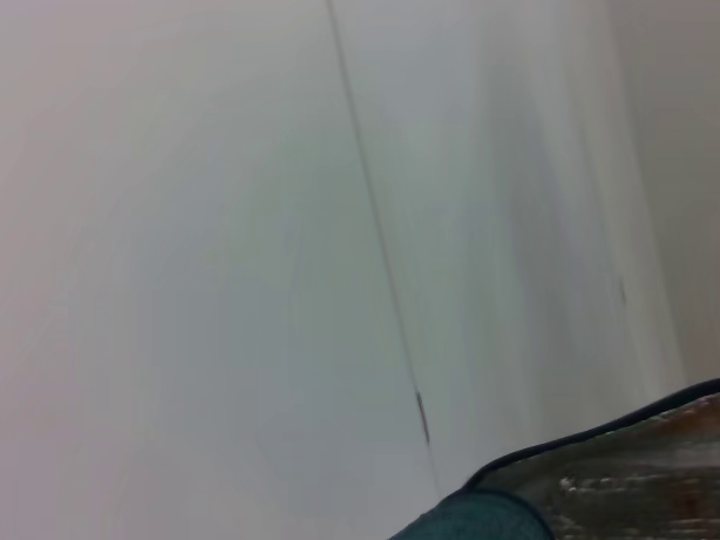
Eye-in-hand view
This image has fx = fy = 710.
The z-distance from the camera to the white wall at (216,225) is 445 mm.
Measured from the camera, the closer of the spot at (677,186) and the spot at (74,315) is the spot at (74,315).
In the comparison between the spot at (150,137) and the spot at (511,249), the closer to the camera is the spot at (150,137).
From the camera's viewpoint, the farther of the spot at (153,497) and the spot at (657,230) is the spot at (657,230).
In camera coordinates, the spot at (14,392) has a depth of 322 mm.
